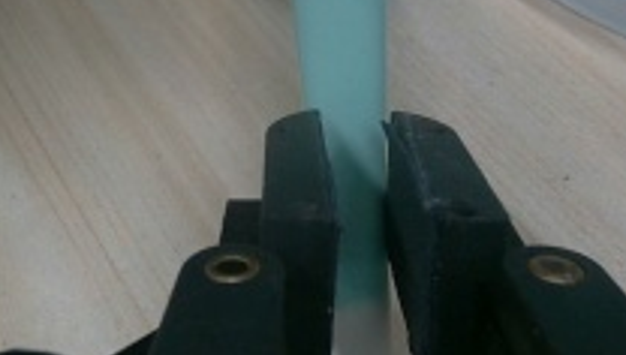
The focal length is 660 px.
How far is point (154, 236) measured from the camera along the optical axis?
13.7cm

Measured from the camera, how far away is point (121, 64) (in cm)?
15.3

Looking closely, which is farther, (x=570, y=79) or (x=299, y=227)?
(x=570, y=79)

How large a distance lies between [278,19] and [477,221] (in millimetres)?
95

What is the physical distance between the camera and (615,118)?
138 millimetres

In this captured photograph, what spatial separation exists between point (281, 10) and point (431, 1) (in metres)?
0.036

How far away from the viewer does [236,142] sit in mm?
143

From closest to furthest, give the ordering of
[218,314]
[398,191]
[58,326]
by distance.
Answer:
[218,314]
[398,191]
[58,326]

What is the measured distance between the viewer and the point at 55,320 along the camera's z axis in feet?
0.434

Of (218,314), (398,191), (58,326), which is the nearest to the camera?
(218,314)

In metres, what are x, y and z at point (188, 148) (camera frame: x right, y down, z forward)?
(-0.028, -0.006, 0.144)

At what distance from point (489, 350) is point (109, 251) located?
87mm

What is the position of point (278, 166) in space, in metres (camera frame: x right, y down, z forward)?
(-0.004, -0.001, 0.084)

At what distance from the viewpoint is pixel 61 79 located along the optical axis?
0.503 ft

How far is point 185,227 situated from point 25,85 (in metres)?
0.055

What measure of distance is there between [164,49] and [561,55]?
0.091 m

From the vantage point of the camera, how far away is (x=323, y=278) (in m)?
0.075

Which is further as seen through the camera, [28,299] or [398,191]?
[28,299]

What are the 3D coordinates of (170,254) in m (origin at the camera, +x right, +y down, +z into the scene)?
(-0.029, 0.016, 0.135)

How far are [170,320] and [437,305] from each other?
31 mm

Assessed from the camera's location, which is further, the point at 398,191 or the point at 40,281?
the point at 40,281

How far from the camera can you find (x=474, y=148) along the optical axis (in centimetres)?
13.8

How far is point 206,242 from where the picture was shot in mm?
136
